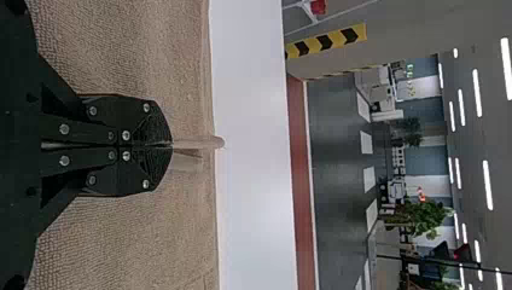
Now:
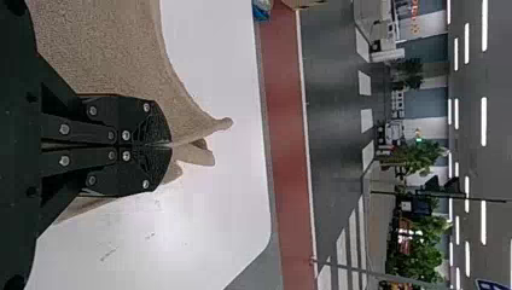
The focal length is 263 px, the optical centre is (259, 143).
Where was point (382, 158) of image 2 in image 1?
[386, 218]
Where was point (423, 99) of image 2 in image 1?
[423, 157]
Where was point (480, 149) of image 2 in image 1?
[487, 213]
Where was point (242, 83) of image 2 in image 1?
[280, 229]
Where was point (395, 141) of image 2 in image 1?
[399, 201]
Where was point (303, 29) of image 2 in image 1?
[309, 97]
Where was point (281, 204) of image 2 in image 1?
hidden
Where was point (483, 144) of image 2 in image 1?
[490, 208]
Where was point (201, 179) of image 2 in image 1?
out of view
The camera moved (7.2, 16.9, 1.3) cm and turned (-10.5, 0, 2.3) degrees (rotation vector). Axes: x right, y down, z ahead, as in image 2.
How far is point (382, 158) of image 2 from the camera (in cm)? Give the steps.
Same point in image 1: (386, 218)
Lens distortion: small
Corrected for the turn = (386, 218) rotated by (10.5, 0, -2.3) degrees = (384, 163)
Disparity in y = 163 - 158 = 5 px, too small to triangulate
Depth ~ 807.6 cm
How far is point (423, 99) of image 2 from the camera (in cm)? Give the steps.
Same point in image 1: (423, 157)
Lens distortion: small
Corrected for the turn = (423, 157) rotated by (10.5, 0, -2.3) degrees = (424, 102)
Disparity in y = 102 - 99 = 3 px, too small to triangulate
Depth ~ 1377.2 cm
